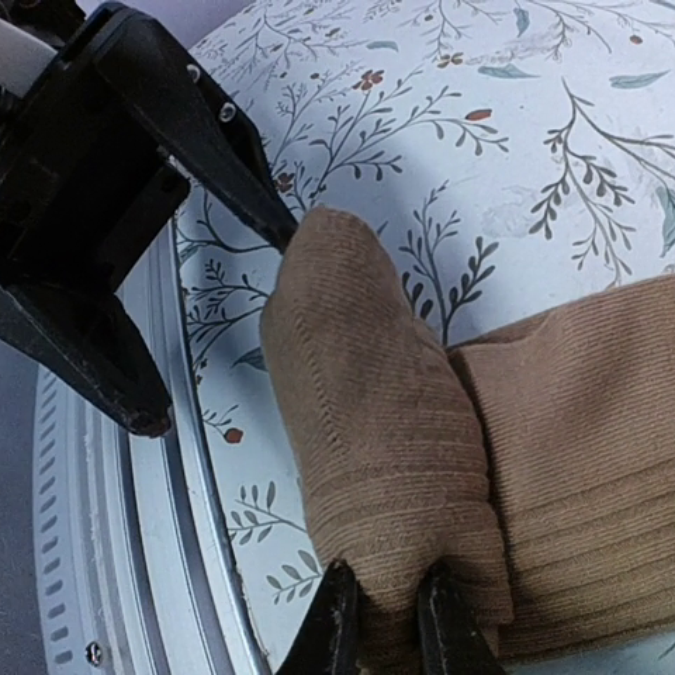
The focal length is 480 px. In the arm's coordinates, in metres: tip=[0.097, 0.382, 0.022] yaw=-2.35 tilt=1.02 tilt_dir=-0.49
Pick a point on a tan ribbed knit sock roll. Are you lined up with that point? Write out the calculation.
Tan ribbed knit sock roll: pixel (383, 425)
Going straight down, the gripper lands at: (390, 579)
Offset right in the image: about 0.009 m
Offset up in the image: about 0.028 m
Image right, in the arm's axes = (cos(yaw), sin(yaw)) = (cos(-2.35), sin(-2.35)) = (-0.703, -0.711)
Image up, in the arm's axes = (-sin(yaw), cos(yaw)) = (0.711, -0.703)
Move = offset right * image right + offset up * image up = 0.009 * (-0.703, -0.711) + 0.028 * (0.711, -0.703) = (0.014, -0.026) m
Goal = tip + move = (0.097, 0.382) + (0.014, -0.026) = (0.111, 0.356) m
Distance to move = sqrt(0.014^2 + (-0.026)^2) = 0.030 m
Lined up (within 0.02 m)? 0.030 >= 0.02, so no
